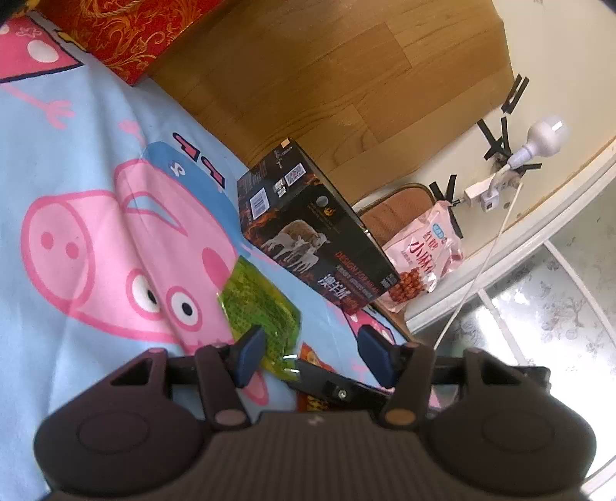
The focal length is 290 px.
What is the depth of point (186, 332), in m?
0.129
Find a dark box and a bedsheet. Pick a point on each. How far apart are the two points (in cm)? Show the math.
Dark box: pixel (293, 214), depth ~ 24.1 cm
Bedsheet: pixel (120, 227), depth ~ 11.7 cm
Gap across the image ~ 8.1 cm
Depth gap = 24.1 - 11.7 = 12.4 cm
Straight-line distance = sqrt(gap across the image**2 + depth gap**2) = sqrt(8.1**2 + 12.4**2) = 14.8 cm
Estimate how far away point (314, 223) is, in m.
0.252
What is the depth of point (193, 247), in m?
0.172
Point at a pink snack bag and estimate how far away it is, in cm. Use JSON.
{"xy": [424, 251], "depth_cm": 52.0}
